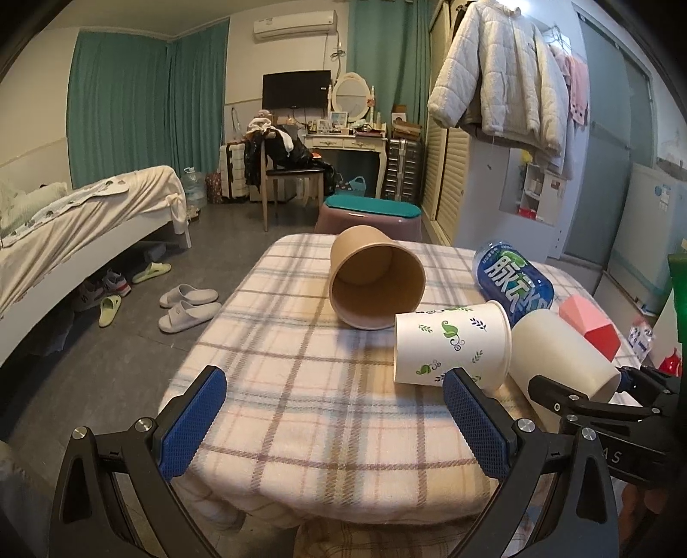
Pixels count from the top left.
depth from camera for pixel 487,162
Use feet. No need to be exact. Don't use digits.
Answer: Three feet
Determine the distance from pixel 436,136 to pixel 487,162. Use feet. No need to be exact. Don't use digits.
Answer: Four feet
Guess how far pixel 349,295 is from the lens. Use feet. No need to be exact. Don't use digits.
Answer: One foot
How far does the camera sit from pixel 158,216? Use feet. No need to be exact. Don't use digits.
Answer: Four feet
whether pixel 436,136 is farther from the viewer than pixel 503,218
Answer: Yes
